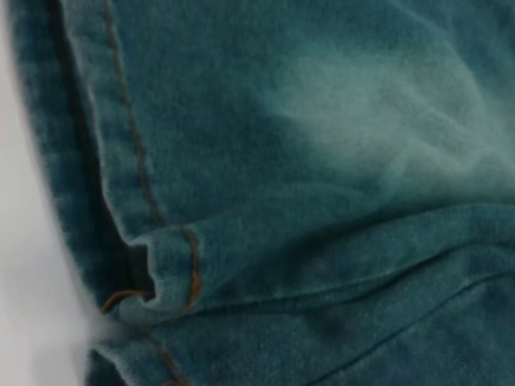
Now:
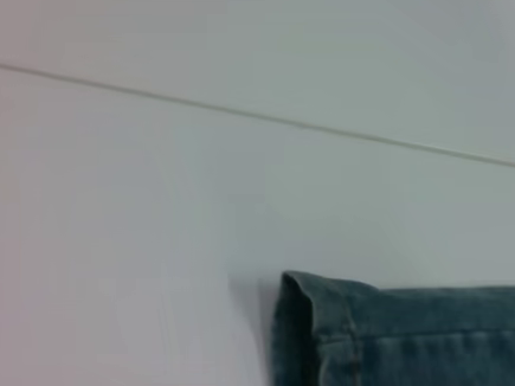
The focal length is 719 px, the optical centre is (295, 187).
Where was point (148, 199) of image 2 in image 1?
out of view
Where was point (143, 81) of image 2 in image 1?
out of view
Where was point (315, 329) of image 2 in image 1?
out of view
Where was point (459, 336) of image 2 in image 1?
out of view
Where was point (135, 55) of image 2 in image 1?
out of view
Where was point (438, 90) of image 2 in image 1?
out of view
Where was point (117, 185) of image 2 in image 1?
out of view
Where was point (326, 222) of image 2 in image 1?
out of view
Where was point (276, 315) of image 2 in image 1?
out of view
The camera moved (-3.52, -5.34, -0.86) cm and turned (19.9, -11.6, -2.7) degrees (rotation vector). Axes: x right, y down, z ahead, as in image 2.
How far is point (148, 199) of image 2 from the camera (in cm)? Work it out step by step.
Same point in image 1: out of view, so can't triangulate
Depth by eye ~ 30.8 cm
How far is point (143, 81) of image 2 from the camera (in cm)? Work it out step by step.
Same point in image 1: out of view, so can't triangulate
Depth by eye ~ 36.0 cm
